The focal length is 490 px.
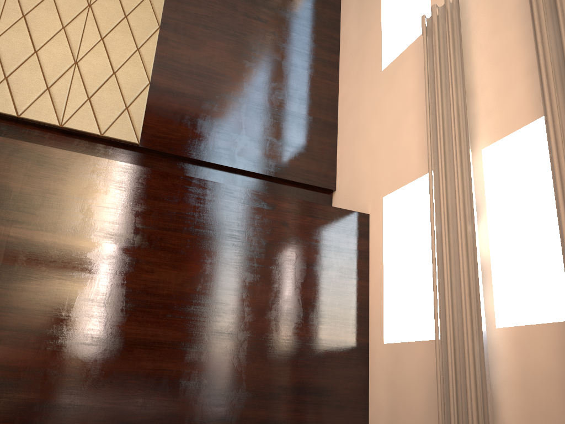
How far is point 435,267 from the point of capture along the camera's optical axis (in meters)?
3.02

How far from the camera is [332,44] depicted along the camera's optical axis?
17.1 feet

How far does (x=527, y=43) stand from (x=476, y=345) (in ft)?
5.64

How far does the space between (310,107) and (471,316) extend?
2.81 meters

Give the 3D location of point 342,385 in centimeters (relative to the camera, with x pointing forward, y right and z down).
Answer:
(353, 43, 125)

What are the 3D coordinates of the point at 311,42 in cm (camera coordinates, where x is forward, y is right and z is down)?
(511, 30, -177)

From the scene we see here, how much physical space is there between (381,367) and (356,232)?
1050 mm

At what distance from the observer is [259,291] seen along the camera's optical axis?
3484 millimetres

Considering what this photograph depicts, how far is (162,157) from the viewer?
418cm

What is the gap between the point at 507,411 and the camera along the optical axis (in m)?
2.46

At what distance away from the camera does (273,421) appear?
3.26 metres

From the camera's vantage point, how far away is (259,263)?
3.54 m

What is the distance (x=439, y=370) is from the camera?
9.24 feet

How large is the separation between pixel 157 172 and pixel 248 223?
74 cm

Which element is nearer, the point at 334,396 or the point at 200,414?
the point at 200,414

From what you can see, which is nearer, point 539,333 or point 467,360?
point 539,333

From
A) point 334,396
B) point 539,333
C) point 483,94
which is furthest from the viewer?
point 334,396

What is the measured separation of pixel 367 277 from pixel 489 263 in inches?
48.8

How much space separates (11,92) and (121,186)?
4.33 feet

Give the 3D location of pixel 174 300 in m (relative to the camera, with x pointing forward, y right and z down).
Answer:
(3.23, -0.72, 0.58)

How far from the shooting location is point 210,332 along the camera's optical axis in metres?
3.27

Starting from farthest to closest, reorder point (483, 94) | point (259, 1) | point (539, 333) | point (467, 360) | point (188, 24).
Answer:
point (259, 1) → point (188, 24) → point (483, 94) → point (467, 360) → point (539, 333)

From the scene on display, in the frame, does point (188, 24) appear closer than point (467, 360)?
No
